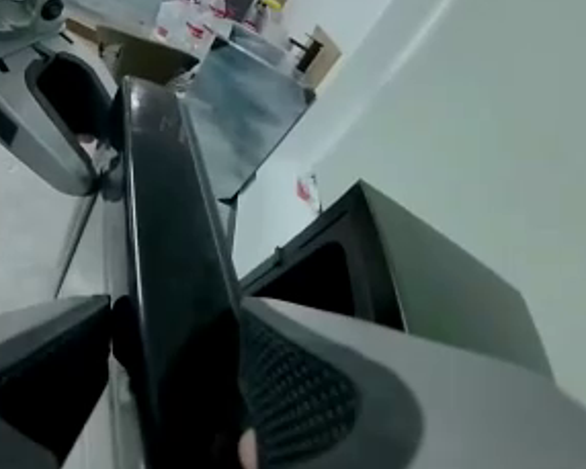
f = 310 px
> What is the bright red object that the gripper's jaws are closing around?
The object between the jaws is black, not bright red.
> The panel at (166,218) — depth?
12.0 cm
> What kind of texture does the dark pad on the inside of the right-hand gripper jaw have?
Rows of small raised bumps
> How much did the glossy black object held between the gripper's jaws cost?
Can't tell from the photo
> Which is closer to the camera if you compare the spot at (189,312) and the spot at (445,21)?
the spot at (189,312)
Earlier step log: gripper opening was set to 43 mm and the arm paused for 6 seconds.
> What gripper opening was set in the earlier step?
43 mm
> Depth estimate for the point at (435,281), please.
25.4 cm
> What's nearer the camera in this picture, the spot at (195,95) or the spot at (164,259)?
the spot at (164,259)
